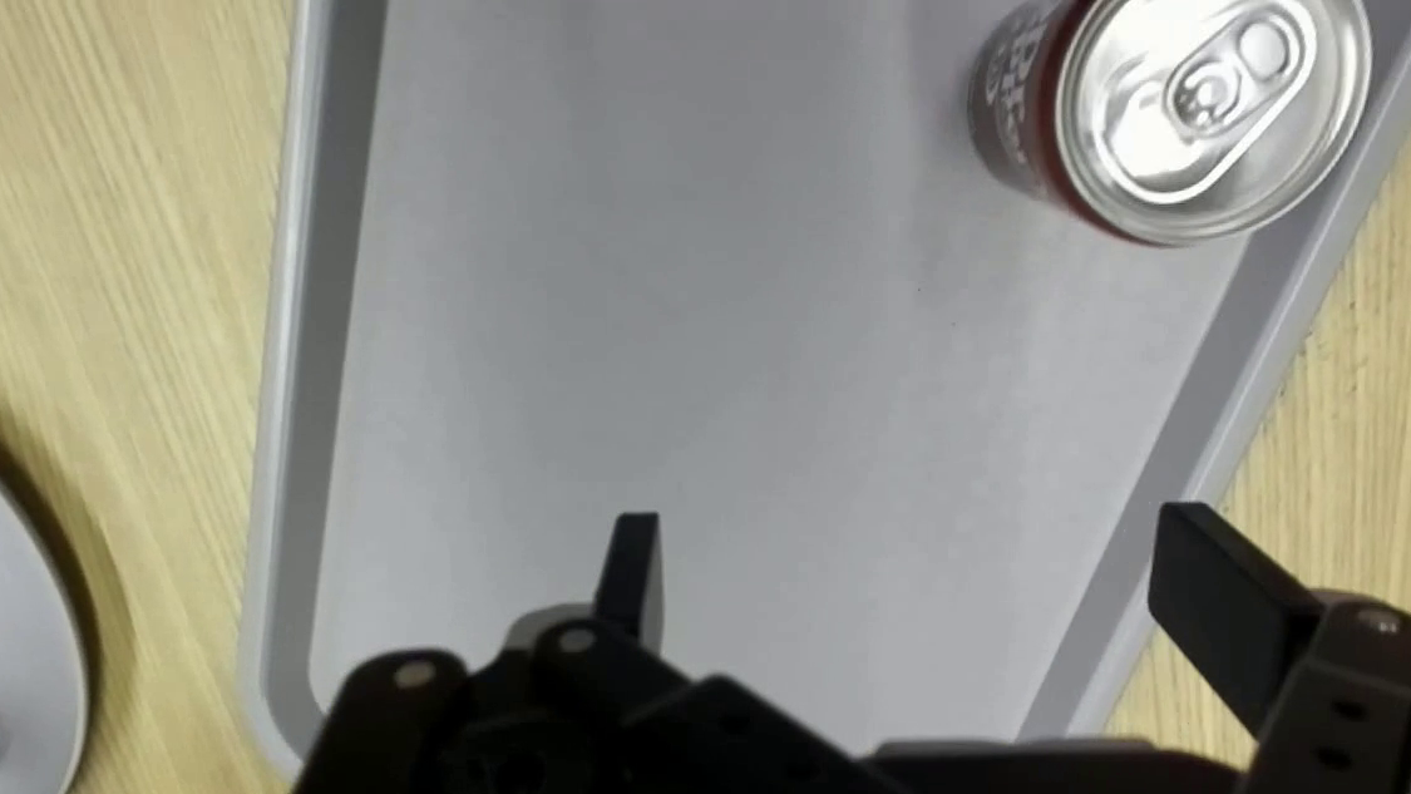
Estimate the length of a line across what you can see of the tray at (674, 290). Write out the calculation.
Actual size: about 31.8 cm
Opposite edges: (262, 386), (1276, 386)
Size in pixels = 1276 - 262 = 1014 px
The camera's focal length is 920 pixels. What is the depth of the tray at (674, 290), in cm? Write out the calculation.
Distance = focal length * actual size / size in pixels = 920 * 31.8 / 1014 = 28.9 cm
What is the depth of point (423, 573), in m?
0.339
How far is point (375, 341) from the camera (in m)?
0.308
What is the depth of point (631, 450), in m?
0.314
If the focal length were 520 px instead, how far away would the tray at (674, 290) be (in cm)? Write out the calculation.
Distance = focal length * actual size / size in pixels = 520 * 31.8 / 1014 = 16.3 cm
